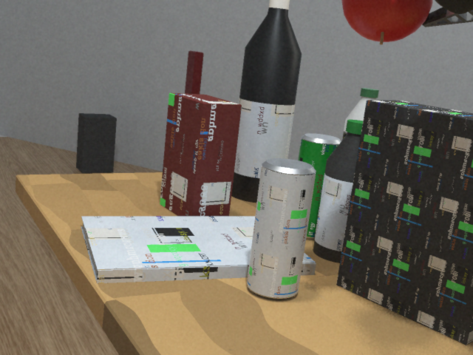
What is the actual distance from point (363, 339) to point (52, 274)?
2034 millimetres

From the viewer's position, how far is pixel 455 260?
0.534 metres

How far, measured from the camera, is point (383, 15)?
448 millimetres

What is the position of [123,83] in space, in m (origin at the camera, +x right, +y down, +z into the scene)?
(-0.814, -0.680, 4.248)

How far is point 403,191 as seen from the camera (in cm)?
56.7

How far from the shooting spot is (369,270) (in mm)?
603

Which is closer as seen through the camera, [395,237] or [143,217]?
[395,237]

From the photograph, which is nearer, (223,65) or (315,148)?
(315,148)

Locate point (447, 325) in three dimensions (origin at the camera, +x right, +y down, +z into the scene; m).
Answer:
(0.196, 0.137, 0.545)

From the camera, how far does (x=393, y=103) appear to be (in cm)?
58.6

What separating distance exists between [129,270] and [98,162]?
11.445 feet

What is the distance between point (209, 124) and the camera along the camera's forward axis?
754 millimetres

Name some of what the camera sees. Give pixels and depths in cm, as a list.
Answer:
- can [280, 228]: 55.9 cm
- bottle [266, 98]: 88.0 cm

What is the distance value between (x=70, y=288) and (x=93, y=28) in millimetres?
2556

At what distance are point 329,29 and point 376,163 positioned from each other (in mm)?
3145

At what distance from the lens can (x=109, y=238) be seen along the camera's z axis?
25.78 inches

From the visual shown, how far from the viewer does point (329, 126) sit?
3675 mm
